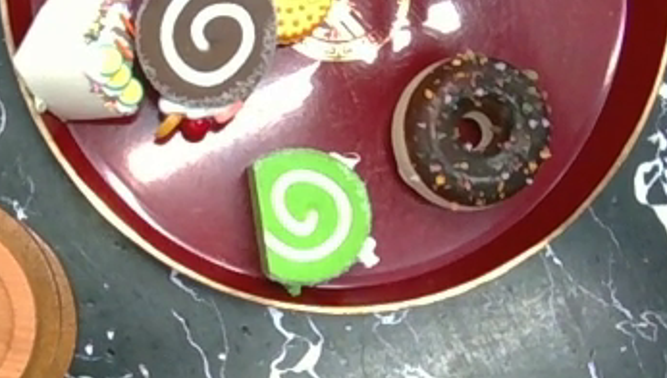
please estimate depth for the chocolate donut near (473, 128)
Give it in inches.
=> Close to 15.6 inches.
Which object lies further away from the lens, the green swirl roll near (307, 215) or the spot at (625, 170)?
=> My answer is the spot at (625, 170).
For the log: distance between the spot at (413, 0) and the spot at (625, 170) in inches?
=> Looks like 5.2 inches.
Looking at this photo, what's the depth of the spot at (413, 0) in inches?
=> It's about 16.2 inches away.
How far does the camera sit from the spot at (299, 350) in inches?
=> The camera is 15.4 inches from the spot at (299, 350).
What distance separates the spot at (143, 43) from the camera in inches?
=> I'd estimate 13.5 inches.
